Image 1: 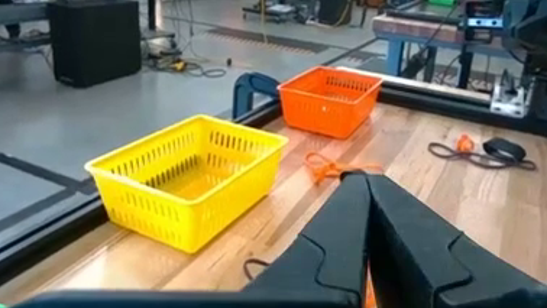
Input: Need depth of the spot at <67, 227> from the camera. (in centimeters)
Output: It's 39.3 cm away.
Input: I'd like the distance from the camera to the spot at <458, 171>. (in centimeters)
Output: About 54.8 cm.
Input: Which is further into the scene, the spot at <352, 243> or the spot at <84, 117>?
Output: I think the spot at <84, 117>.
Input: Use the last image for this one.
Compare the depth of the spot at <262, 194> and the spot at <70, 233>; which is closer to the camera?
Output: Closer: the spot at <70, 233>
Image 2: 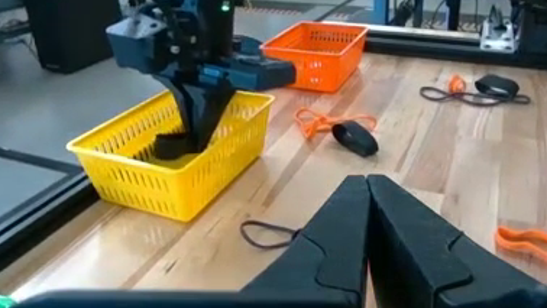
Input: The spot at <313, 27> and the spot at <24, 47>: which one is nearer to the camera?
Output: The spot at <313, 27> sits closer.
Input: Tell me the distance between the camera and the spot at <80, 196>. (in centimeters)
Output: It's roughly 40.1 cm from the lens.
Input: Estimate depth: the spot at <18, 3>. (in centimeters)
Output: Around 343.7 cm.
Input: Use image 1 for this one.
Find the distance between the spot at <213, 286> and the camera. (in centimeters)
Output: Looks like 35.7 cm.
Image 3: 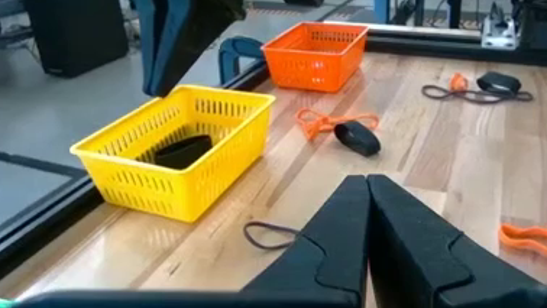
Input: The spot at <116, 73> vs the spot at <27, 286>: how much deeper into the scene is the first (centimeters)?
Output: The spot at <116, 73> is 314.1 cm farther back.
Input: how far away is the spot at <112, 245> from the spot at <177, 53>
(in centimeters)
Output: They're about 16.0 cm apart.
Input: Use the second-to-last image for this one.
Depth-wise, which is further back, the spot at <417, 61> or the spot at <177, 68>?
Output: The spot at <417, 61> is further.
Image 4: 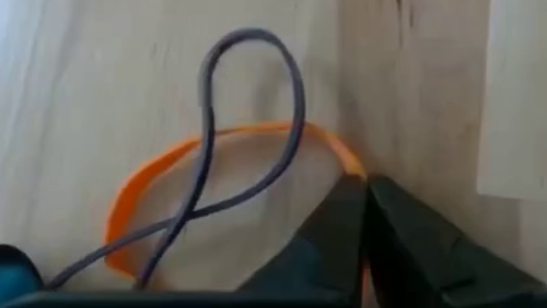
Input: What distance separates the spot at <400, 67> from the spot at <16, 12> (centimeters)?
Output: That's roughly 10.0 cm.
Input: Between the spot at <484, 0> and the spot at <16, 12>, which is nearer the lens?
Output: The spot at <484, 0> sits closer.
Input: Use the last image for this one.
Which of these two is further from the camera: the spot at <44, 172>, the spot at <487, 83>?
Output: The spot at <44, 172> is farther.
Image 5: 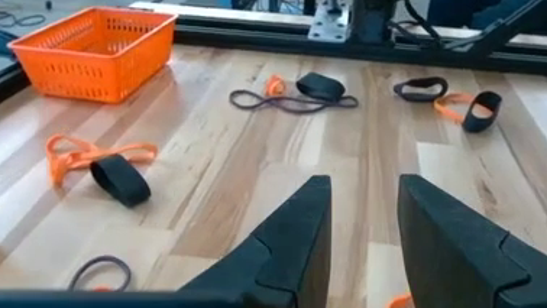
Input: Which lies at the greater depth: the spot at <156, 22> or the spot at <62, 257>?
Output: The spot at <156, 22>, I'd say.
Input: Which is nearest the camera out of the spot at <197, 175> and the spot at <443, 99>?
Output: the spot at <197, 175>
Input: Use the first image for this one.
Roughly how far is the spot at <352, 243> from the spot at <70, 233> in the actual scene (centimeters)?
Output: They're about 37.0 cm apart.
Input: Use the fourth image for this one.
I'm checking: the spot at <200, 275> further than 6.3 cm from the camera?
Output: yes
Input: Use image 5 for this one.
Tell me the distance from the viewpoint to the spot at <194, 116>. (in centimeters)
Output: About 47.3 cm.
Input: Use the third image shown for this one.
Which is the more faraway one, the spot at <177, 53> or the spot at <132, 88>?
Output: The spot at <132, 88> is the more distant one.
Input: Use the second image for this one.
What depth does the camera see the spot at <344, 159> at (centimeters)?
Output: Depth: 45.5 cm.
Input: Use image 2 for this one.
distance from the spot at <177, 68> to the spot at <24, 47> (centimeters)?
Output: My estimate is 413.5 cm.
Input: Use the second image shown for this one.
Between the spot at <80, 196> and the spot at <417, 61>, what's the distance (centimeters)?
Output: It's about 51.3 cm.
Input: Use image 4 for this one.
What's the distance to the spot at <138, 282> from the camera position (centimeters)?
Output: The spot at <138, 282> sits about 11.1 cm away.
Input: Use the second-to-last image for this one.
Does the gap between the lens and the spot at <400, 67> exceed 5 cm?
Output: yes
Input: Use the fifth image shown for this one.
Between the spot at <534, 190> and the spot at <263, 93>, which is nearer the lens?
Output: the spot at <534, 190>
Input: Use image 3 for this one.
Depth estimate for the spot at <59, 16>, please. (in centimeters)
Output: I'd estimate 323.3 cm.
